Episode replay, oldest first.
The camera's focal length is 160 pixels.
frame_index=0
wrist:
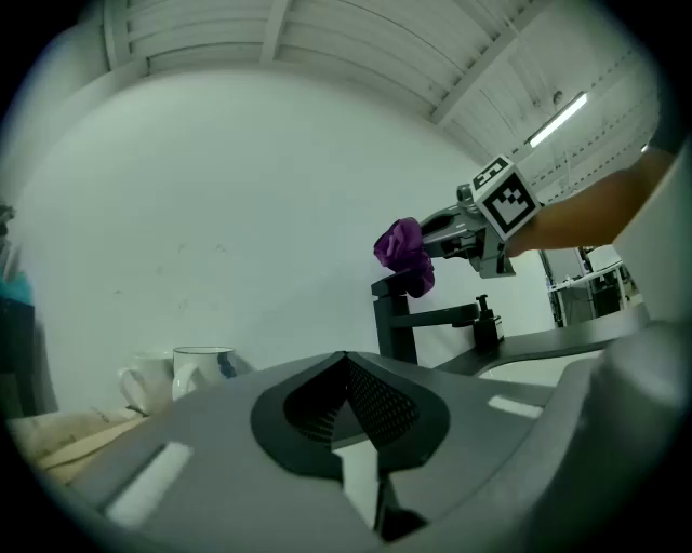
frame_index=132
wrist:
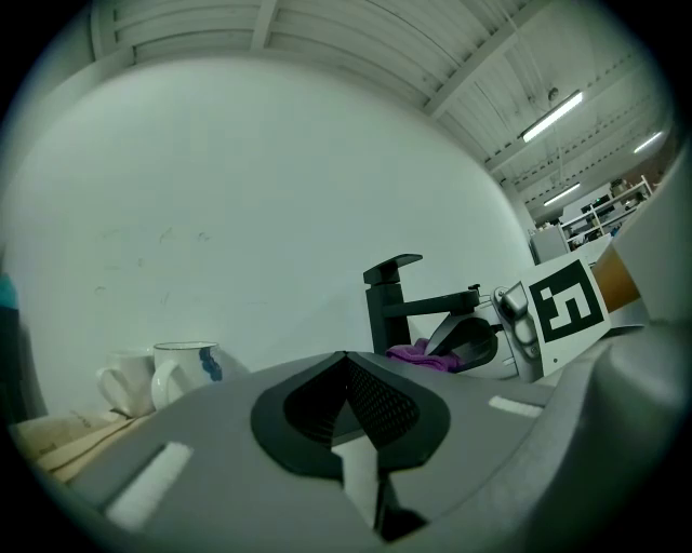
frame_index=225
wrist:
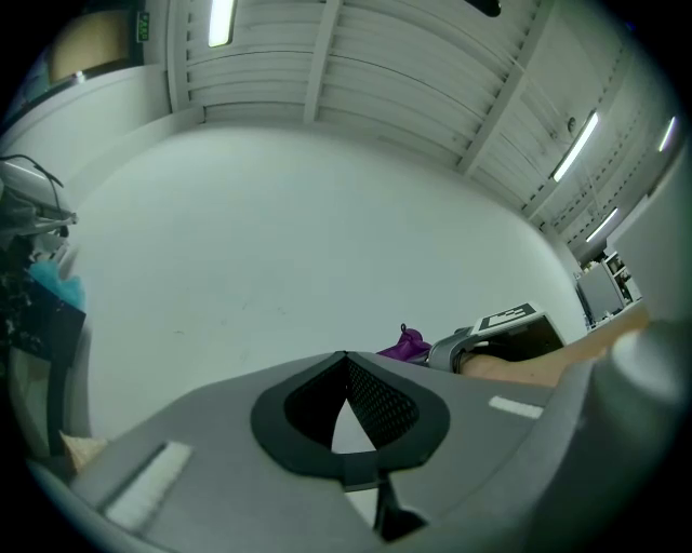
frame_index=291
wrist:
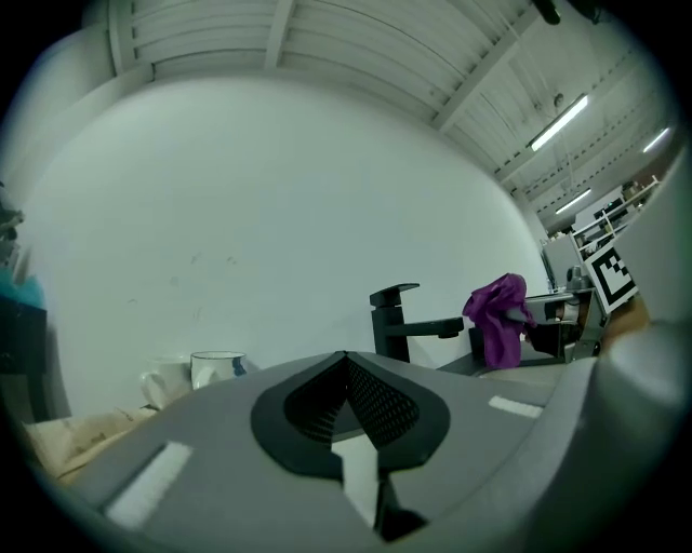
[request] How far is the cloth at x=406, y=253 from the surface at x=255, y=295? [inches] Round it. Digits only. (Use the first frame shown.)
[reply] 9
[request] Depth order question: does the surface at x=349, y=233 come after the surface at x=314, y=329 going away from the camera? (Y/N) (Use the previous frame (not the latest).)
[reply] Y.
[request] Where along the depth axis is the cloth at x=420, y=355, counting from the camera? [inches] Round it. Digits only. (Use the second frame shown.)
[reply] 6
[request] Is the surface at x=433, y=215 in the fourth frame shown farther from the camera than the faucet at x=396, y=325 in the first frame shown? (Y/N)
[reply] Y.
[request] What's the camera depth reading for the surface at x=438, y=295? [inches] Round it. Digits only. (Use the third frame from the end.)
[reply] 15
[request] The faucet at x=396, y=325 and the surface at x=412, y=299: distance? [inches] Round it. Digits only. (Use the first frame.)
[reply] 6
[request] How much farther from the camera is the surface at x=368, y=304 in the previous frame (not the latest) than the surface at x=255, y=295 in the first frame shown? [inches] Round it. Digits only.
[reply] 5
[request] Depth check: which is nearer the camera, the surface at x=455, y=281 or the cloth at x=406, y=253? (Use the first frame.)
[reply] cloth at x=406, y=253
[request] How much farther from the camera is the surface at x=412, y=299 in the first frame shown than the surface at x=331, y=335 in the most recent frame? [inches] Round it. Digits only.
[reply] 2
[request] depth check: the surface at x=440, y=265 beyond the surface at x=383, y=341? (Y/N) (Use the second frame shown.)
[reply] Y.
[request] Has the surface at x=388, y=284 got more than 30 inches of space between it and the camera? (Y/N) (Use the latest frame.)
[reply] N.
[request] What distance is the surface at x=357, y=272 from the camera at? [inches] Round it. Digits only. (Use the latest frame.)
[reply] 14
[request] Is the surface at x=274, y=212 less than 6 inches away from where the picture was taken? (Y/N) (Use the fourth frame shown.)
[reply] N.
